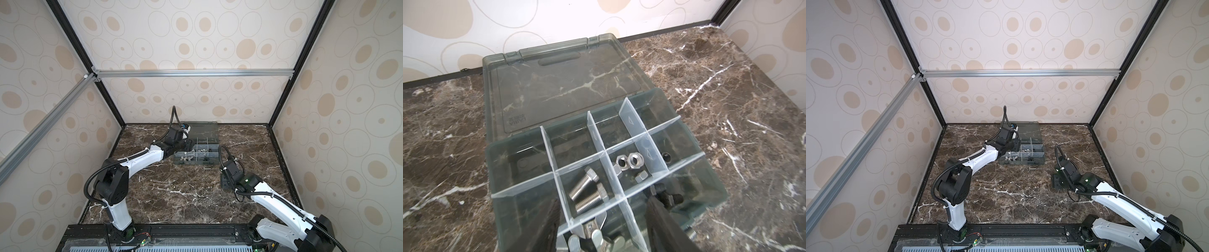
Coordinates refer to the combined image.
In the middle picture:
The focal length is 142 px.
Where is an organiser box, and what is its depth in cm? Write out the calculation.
Location: (715, 185)
Edges: (487, 147), (697, 141)
Size in the image = sqrt((697 - 487)^2 + (147 - 141)^2) = 210 px
Real size ≈ 31.9 cm
Depth = focal length * real size / size in the image = 142 * 31.9 / 210 = 21.6 cm
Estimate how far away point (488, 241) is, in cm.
19.1
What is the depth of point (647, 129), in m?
0.286
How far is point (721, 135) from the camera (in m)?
0.306
